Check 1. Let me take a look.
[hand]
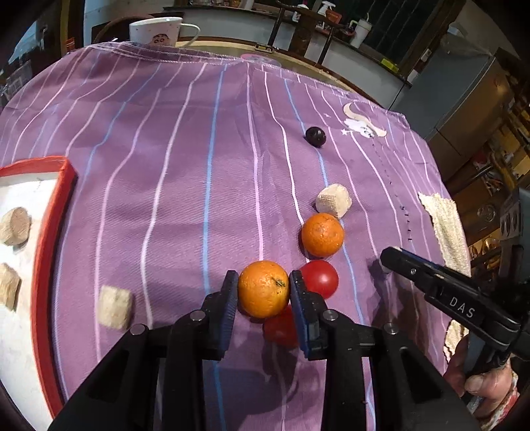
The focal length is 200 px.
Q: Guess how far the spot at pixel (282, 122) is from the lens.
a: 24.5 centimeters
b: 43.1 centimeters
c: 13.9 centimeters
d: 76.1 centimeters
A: a
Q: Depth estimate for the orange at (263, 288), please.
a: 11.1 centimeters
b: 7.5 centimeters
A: a
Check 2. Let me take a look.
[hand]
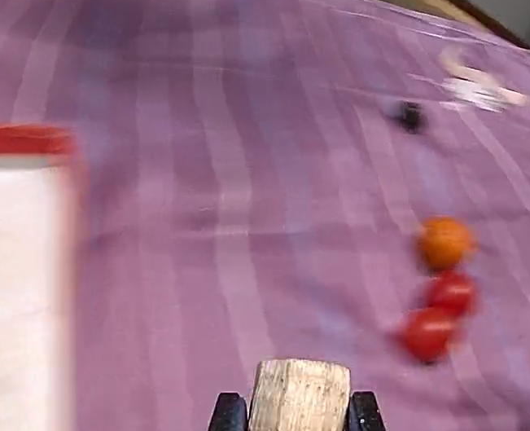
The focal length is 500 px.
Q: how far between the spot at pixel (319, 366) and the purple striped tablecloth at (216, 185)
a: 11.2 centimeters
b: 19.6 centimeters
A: b
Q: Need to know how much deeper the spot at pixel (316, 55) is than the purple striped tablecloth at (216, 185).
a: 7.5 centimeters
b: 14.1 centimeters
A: b
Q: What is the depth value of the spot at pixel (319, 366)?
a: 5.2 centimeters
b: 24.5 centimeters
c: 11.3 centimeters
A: c
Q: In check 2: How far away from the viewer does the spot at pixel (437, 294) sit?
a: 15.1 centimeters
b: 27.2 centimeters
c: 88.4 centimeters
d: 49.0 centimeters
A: b
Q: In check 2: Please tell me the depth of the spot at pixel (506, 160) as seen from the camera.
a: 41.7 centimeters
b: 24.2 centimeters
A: a
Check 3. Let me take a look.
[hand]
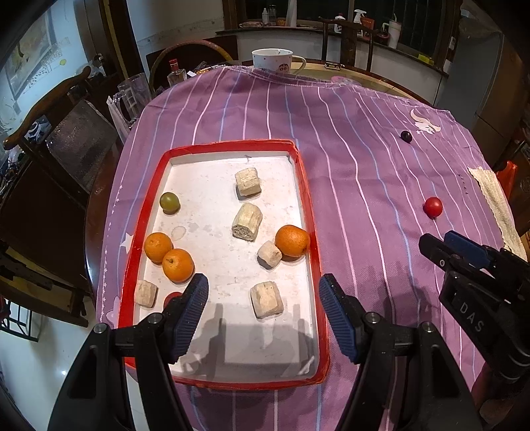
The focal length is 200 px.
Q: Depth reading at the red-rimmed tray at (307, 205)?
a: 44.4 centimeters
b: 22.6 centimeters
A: b
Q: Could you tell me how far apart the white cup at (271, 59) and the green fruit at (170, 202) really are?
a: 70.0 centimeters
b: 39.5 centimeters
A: b
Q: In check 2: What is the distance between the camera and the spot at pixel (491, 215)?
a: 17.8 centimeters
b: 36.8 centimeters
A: b
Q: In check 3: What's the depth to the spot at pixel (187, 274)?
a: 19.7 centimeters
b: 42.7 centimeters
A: a
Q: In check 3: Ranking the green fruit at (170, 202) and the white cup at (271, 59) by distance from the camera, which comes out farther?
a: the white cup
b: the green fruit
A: a
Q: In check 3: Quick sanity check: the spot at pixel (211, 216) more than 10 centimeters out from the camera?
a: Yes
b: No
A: a
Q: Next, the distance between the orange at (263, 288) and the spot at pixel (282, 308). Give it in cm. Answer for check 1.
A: 1.8 centimeters
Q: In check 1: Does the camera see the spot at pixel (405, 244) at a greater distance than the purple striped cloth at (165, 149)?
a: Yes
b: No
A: a
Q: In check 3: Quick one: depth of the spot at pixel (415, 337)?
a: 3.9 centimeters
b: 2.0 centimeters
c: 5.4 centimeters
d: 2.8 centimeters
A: c
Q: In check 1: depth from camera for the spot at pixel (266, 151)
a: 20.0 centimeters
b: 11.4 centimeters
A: a
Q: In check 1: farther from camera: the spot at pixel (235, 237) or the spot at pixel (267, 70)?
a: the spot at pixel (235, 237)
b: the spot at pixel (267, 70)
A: b
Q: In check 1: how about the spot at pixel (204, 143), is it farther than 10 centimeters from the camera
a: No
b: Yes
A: b
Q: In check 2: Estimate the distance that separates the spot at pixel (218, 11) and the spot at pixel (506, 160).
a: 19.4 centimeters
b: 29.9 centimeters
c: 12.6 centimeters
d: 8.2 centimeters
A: b
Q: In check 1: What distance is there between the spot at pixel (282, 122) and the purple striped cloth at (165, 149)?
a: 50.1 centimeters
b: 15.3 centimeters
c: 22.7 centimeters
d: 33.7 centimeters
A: b
